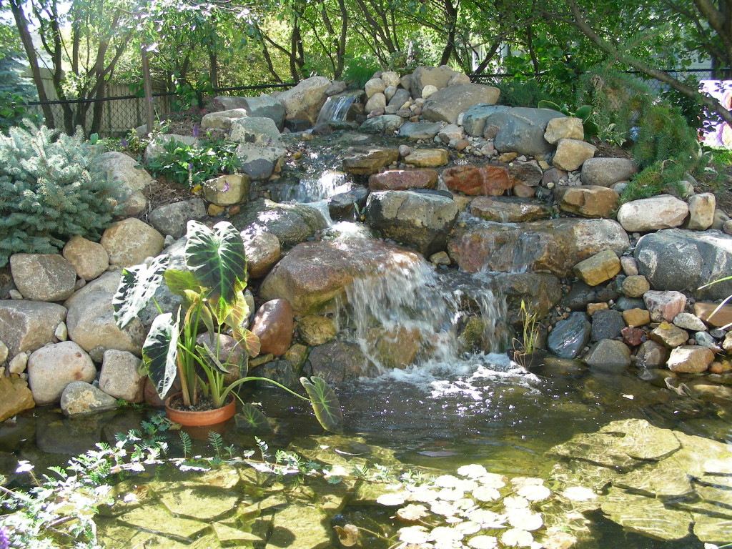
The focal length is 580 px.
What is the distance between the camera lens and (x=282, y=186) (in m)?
6.60

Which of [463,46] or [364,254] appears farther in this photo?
[463,46]

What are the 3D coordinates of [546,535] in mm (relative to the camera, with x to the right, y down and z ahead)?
(817, 1180, 2631)

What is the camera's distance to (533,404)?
13.9 feet

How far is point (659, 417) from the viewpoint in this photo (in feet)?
13.4

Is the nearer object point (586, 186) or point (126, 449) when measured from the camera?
point (126, 449)

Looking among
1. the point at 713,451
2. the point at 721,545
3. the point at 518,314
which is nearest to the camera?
the point at 721,545

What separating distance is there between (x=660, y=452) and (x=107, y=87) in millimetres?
10534

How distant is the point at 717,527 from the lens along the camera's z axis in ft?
8.98

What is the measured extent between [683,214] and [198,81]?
7.15 meters

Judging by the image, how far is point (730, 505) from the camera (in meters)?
2.90

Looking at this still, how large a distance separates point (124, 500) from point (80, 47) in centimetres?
1245

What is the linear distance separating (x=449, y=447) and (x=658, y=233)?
135 inches

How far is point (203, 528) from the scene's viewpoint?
273 cm

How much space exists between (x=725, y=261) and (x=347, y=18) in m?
9.11

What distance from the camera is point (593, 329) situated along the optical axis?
17.6ft

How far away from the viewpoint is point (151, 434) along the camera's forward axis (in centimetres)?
373

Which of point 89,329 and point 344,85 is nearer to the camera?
point 89,329

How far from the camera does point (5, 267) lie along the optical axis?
4.79 metres

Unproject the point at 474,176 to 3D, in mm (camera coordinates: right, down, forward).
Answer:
(1255, -1131, 6734)

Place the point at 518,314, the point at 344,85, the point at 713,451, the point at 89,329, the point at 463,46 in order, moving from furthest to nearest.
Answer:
the point at 463,46 → the point at 344,85 → the point at 518,314 → the point at 89,329 → the point at 713,451

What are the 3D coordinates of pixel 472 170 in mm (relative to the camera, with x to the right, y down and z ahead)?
(1241, -1208, 6746)

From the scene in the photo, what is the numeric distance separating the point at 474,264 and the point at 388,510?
3.36 m
